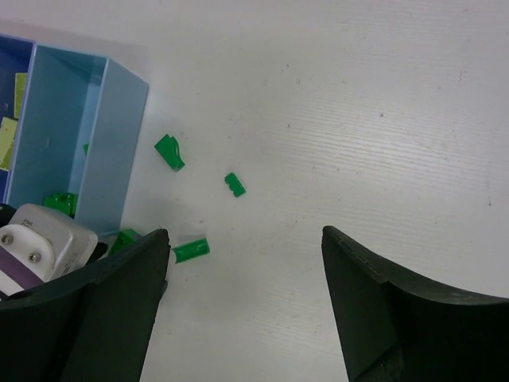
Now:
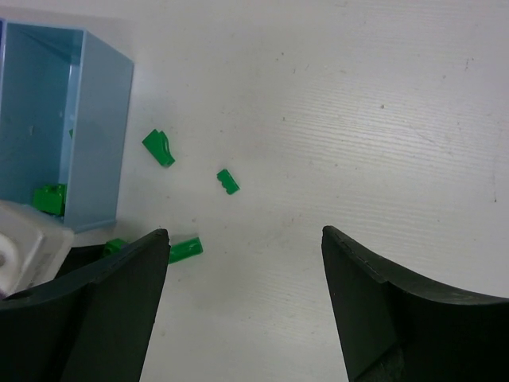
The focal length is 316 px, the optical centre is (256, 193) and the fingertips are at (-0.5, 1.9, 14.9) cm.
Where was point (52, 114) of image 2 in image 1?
[69, 128]
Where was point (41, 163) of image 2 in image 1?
[54, 173]
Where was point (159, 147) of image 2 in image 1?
[170, 152]
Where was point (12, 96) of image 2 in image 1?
[34, 111]
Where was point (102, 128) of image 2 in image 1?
[117, 136]
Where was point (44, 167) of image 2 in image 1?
[56, 177]
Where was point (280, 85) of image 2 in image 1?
[285, 94]
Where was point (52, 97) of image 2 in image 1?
[70, 113]
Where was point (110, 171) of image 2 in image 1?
[122, 175]
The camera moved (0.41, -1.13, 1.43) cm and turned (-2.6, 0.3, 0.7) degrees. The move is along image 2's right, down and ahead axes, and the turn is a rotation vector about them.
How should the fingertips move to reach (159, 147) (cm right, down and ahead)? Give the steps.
Same point in image 1: (170, 152)
Lens distortion: small
With the camera's turn undone = (170, 152) rotated by (2.6, -0.3, -0.7) degrees = (167, 138)
Disparity in y = 138 − 147 = -9 px, too small to triangulate
Depth by eye ≈ 29.6 cm
Right of the camera = (x − centre x) × depth / focal length = (159 − 256) × 29.6 / 316 = -9.1 cm
Down from the camera = (y − centre y) × depth / focal length = (147 − 193) × 29.6 / 316 = -4.3 cm
From the fingertips = (right, down, depth) − fingertips = (-9.1, -4.3, 29.6) − (-0.5, 1.9, 14.9) = (-8.6, -6.2, 14.7) cm
Between the fingers? no
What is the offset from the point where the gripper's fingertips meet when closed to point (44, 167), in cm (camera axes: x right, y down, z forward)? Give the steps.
Same point in image 1: (56, 177)
Lens distortion: too large to triangulate
Depth by eye ≈ 31.3 cm
Right of the camera ≈ -21.3 cm
Down from the camera ≈ -2.6 cm
From the fingertips = (right, down, depth) − fingertips = (-21.3, -2.6, 31.3) − (-0.5, 1.9, 14.9) = (-20.8, -4.5, 16.4) cm
Between the fingers? no
